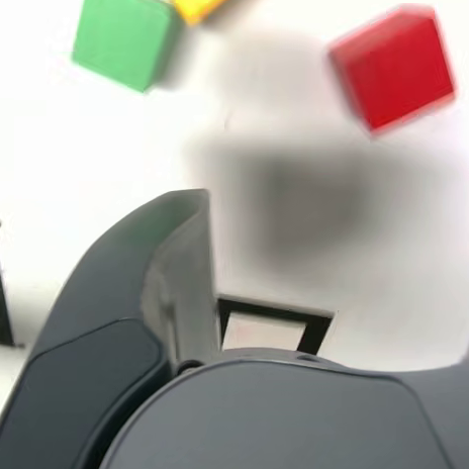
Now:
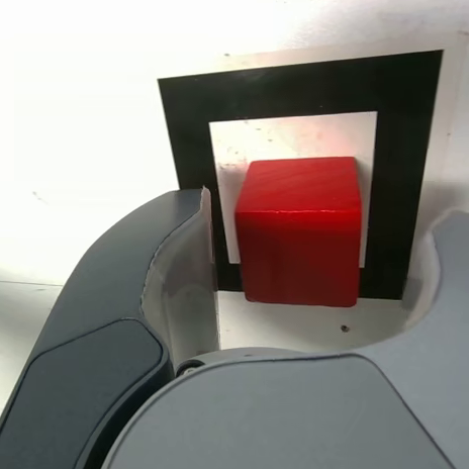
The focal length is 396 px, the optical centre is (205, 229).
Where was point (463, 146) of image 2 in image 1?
[335, 345]
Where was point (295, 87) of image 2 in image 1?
[274, 311]
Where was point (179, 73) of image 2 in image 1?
[223, 294]
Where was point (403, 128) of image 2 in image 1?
[314, 335]
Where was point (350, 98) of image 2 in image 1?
[295, 320]
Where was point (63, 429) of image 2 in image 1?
on the gripper
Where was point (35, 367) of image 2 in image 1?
on the gripper
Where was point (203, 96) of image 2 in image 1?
[231, 304]
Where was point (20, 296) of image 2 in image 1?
hidden
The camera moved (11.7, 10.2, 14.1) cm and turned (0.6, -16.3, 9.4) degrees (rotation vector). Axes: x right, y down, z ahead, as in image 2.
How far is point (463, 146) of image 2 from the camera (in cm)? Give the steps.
Match in image 1: (335, 345)
Lens distortion: small
Without the rotation = (335, 345) rotated by (-0.6, 16.3, -9.4) degrees = (499, 332)
Shift in y = 332 - 146 = 186 px
Pixels from centre = 332 - 229 = 103 px
Depth = (focal length · move down - pixels from centre · move ahead) / shift = (396 · 10.2 - 103 · 14.1) / 186 = (4039.2 - 1452.3) / 186 = 2586.9 / 186 = 13.9 cm
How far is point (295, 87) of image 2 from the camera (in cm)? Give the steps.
Match in image 1: (274, 311)
Lens distortion: small
Without the rotation = (274, 311) rotated by (-0.6, 16.3, -9.4) degrees = (414, 300)
Shift in y = 300 - 87 = 213 px
Pixels from centre = 300 - 229 = 71 px
Depth = (focal length · move down - pixels from centre · move ahead) / shift = (396 · 10.2 - 71 · 14.1) / 213 = (4039.2 - 1001.1) / 213 = 3038.1 / 213 = 14.3 cm
